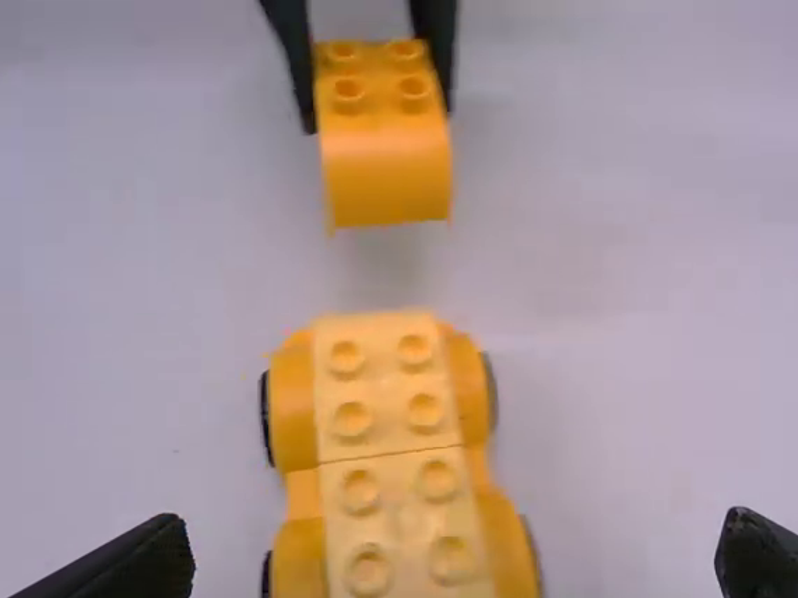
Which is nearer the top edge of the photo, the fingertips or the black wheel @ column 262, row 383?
the black wheel @ column 262, row 383
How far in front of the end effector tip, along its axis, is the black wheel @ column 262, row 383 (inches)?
2.2 in
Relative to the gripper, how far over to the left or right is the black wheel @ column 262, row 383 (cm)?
left: 5.0 cm
